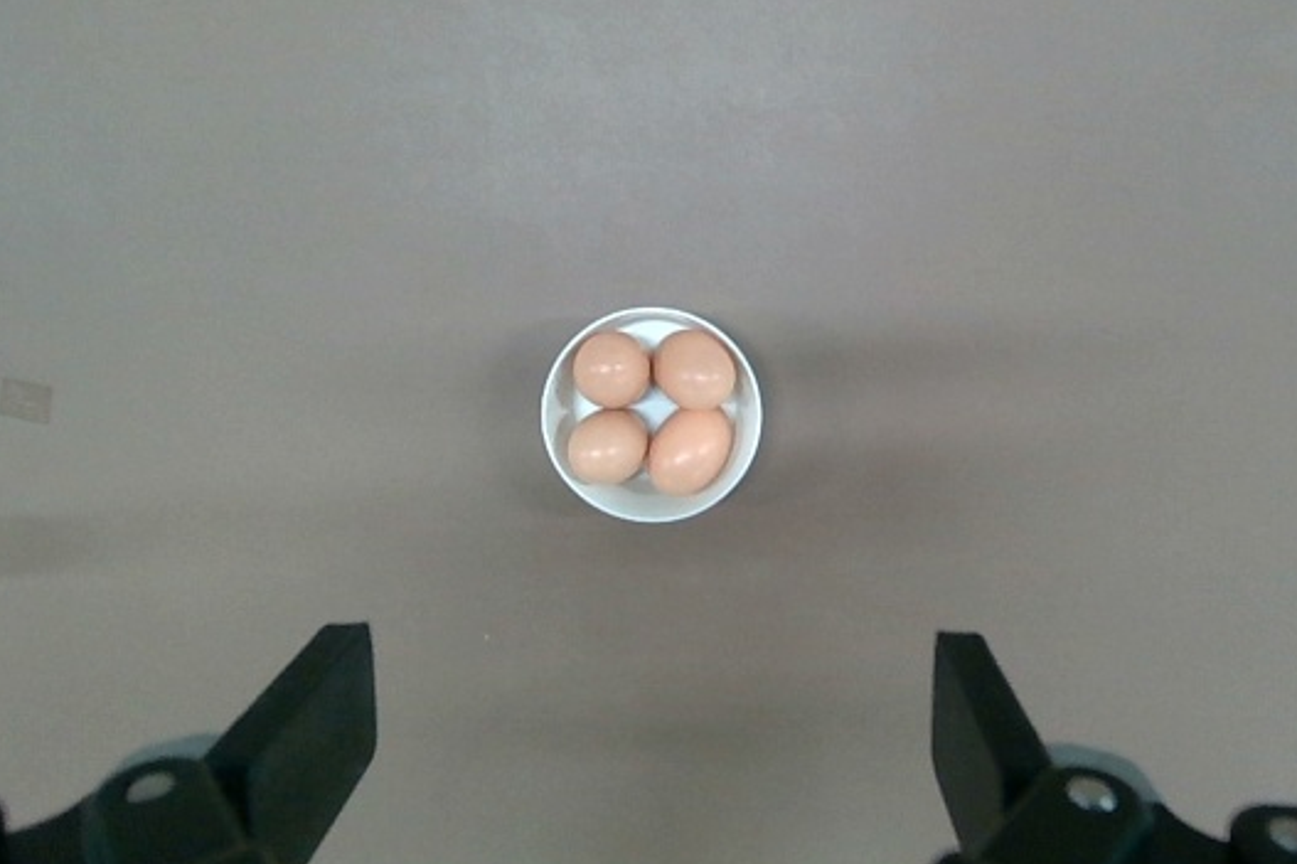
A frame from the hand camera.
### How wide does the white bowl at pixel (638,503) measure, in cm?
12.2 cm

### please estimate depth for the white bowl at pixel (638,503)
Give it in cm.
52.8 cm

